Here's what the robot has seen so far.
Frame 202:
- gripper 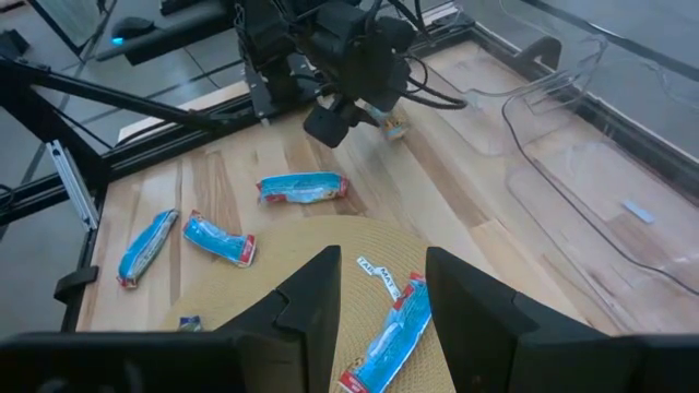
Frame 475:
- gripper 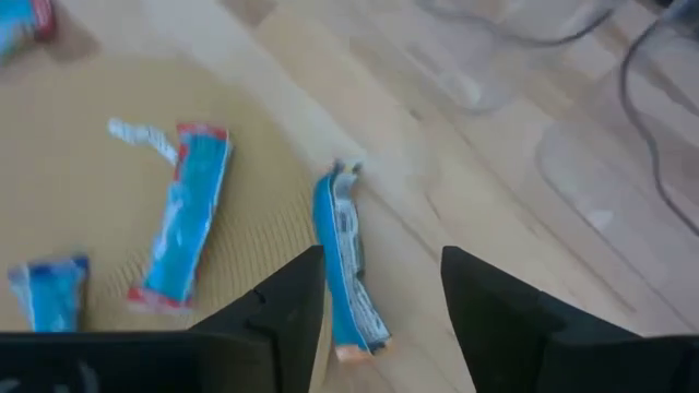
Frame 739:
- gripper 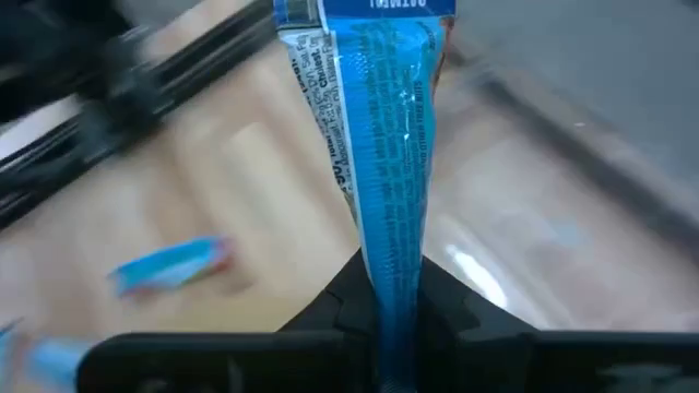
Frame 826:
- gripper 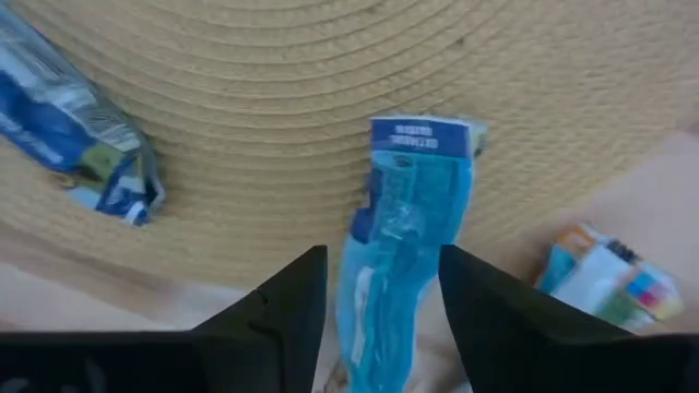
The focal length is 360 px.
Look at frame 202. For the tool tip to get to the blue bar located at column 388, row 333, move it 2cm right, 18cm down and 17cm forward.
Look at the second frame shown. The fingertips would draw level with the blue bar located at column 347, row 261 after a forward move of 10cm.
